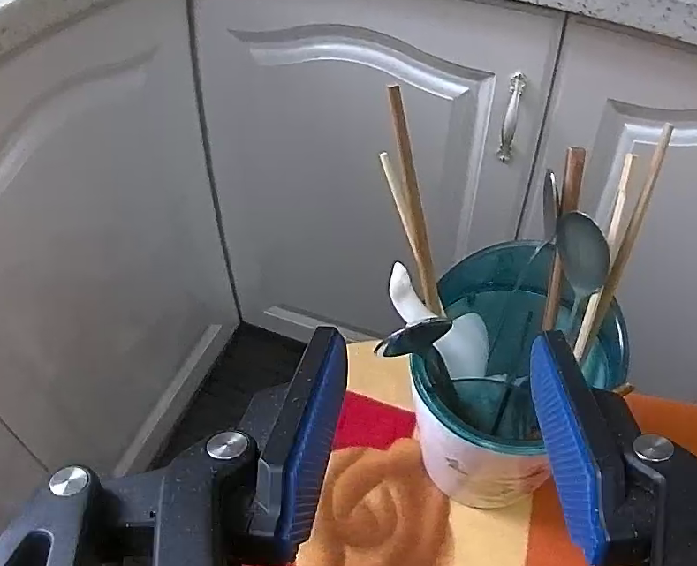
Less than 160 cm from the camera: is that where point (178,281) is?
yes

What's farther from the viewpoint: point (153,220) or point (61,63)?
Of point (153,220) and point (61,63), the more remote from the camera is point (153,220).

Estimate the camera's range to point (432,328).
Relative to the camera, point (432,328) sits at a depth of 25.7 cm.

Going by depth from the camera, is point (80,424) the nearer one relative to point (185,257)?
yes

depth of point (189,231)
From where the picture was taken, point (189,231) is about 79.3 cm away.

